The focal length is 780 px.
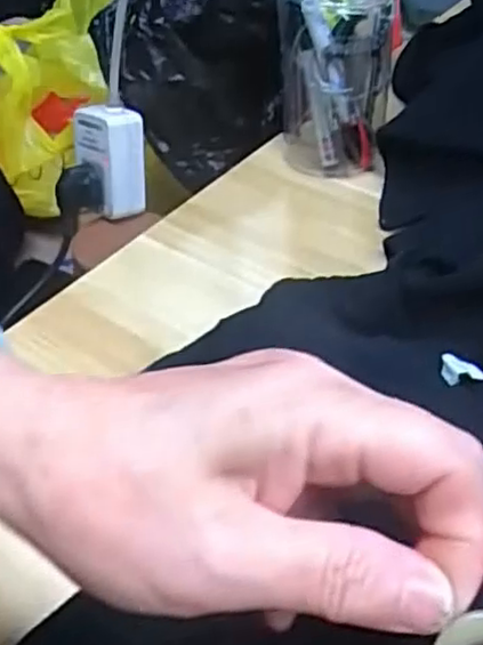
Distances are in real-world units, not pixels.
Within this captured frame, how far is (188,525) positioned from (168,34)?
1.690ft

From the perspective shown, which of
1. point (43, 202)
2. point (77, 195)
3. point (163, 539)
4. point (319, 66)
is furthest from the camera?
point (43, 202)

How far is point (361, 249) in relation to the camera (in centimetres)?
57.5

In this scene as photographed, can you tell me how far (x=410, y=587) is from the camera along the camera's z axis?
0.566 feet

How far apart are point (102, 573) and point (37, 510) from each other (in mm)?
19

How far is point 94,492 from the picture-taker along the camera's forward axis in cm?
16.4

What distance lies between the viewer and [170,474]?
16.3cm

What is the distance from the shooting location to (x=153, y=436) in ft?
0.546

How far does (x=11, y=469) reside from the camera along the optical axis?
175mm

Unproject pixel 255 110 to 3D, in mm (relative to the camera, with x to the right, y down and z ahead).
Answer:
(12, -188, 678)

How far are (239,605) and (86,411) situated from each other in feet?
0.170

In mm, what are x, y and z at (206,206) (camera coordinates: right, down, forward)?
(-29, -94, 623)

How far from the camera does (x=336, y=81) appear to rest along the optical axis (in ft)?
1.877

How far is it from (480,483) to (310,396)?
4.1 cm

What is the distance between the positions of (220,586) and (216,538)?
0.010 m

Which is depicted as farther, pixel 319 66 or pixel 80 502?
pixel 319 66

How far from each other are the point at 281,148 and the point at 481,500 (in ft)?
1.708

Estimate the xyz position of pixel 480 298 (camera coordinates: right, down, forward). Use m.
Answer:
(0.123, -0.013, 0.404)

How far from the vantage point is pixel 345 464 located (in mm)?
172

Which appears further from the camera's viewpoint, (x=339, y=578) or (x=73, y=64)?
(x=73, y=64)

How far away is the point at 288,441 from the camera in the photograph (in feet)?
0.554

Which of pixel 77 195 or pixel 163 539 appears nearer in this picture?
pixel 163 539

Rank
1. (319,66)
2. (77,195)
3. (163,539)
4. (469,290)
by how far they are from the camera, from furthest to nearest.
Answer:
(77,195), (319,66), (469,290), (163,539)
